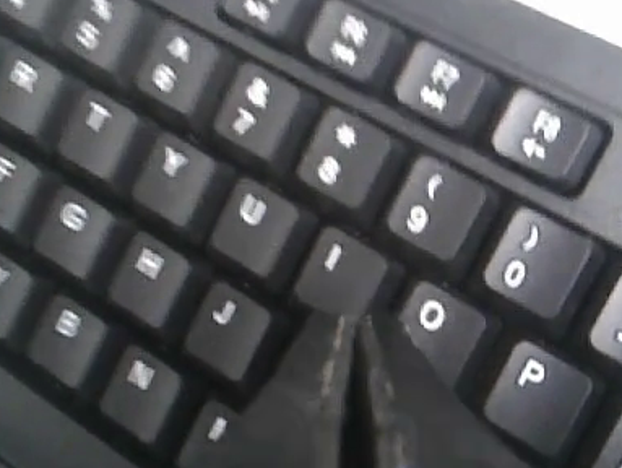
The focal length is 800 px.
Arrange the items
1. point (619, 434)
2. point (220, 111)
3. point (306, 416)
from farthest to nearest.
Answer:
point (220, 111)
point (619, 434)
point (306, 416)

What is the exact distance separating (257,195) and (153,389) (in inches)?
1.65

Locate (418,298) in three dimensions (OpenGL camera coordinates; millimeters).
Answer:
(19, -11, -139)

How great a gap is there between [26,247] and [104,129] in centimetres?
3.0

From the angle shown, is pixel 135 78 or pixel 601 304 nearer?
pixel 601 304

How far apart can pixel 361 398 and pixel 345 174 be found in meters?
0.053

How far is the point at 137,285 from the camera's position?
157mm

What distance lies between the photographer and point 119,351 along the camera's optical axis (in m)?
0.159

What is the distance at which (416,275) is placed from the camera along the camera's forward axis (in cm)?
14.2

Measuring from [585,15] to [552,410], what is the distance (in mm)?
74

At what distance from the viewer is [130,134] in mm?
158

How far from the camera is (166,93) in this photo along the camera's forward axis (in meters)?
0.156

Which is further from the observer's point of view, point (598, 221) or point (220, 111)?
point (220, 111)

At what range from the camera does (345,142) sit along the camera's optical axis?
144 mm

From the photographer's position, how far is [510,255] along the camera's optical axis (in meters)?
0.134

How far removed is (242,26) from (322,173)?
0.033 meters

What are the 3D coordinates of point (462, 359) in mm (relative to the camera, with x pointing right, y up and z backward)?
(26, -21, -136)

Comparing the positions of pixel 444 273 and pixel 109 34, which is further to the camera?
pixel 109 34

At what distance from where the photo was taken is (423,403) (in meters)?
0.089

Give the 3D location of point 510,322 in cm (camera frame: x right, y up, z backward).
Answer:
(3.4, -1.5, -13.6)

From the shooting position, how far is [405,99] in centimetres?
14.0

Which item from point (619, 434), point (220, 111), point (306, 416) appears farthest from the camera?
point (220, 111)
